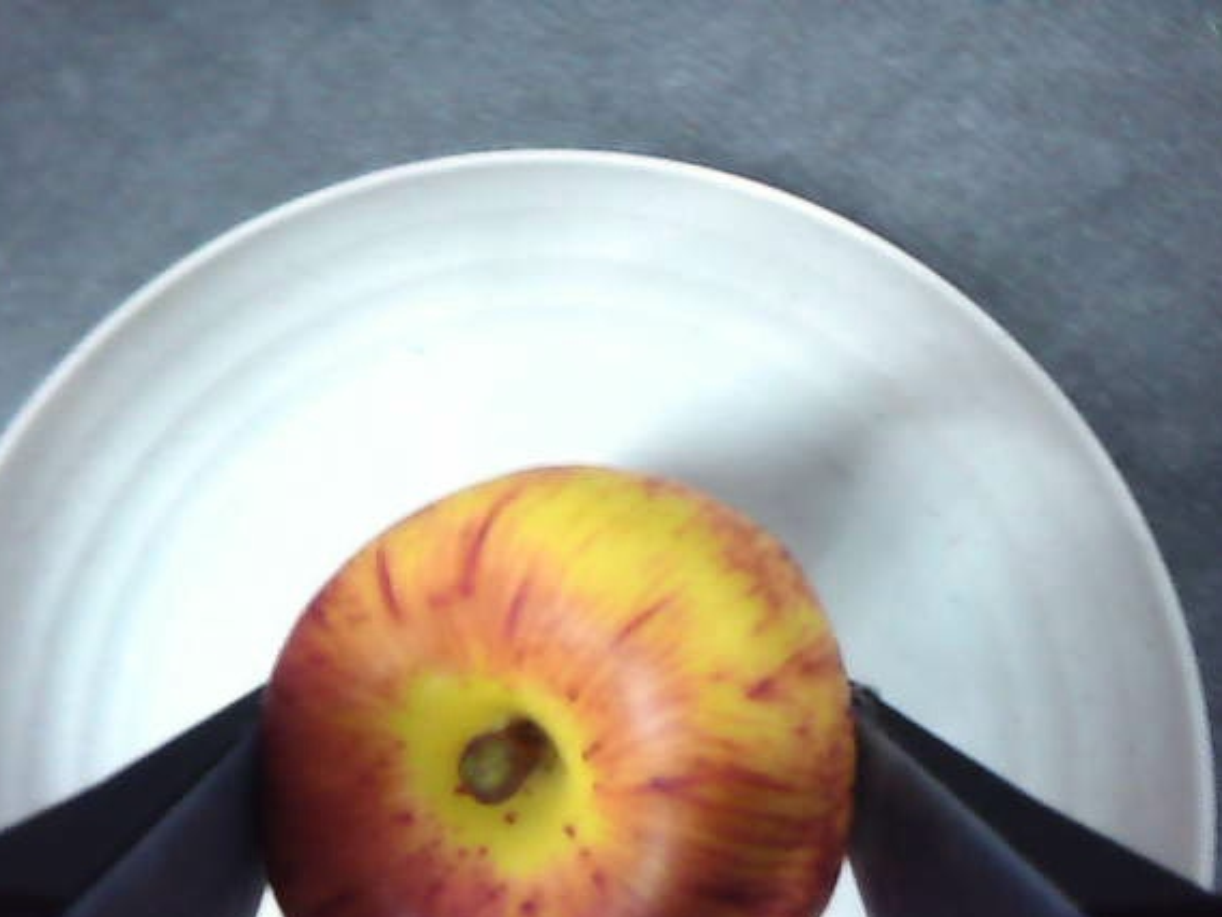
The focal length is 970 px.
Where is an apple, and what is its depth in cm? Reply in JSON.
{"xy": [558, 726], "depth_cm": 9.5}
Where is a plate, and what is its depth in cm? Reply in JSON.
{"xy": [429, 328], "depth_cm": 17.7}
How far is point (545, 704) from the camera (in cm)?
9.6
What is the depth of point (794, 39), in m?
0.186
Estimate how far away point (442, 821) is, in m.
0.095
